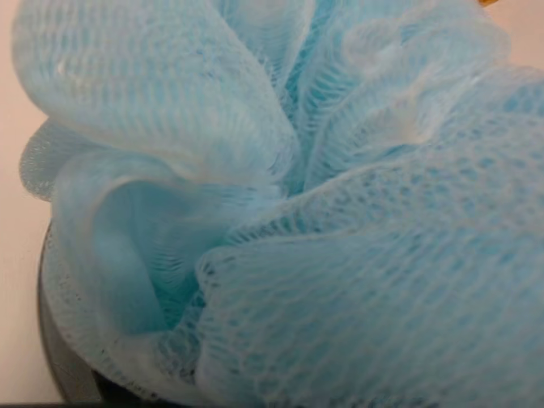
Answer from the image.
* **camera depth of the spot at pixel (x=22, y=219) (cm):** 23.1
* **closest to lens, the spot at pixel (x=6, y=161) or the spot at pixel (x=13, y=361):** spot at pixel (x=13, y=361)
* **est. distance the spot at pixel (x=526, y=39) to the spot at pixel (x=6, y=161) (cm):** 38.5
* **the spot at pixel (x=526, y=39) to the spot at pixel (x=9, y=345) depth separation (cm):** 6.9
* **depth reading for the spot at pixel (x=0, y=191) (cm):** 23.6
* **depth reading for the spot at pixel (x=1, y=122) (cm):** 25.2
